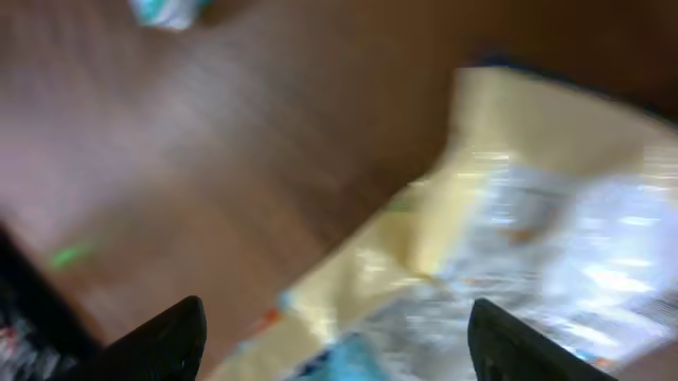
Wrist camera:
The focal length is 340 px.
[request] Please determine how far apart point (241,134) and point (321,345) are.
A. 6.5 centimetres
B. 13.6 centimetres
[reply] B.
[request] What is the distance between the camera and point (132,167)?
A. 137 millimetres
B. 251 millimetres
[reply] B.
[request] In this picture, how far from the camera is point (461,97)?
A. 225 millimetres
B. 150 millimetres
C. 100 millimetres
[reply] B.
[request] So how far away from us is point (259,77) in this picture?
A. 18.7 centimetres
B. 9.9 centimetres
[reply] A.
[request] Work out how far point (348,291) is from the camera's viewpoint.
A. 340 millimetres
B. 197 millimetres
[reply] B.
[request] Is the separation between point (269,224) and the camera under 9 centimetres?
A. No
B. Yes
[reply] A.
